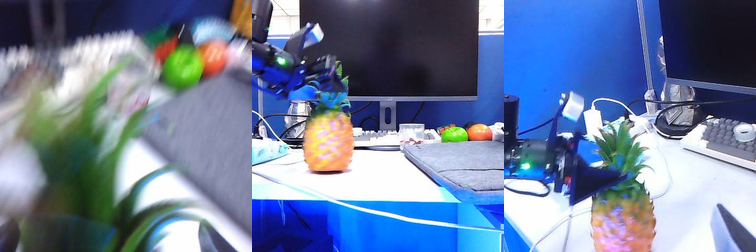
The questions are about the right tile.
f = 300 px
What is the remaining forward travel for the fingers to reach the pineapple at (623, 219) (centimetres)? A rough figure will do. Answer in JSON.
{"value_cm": 22}
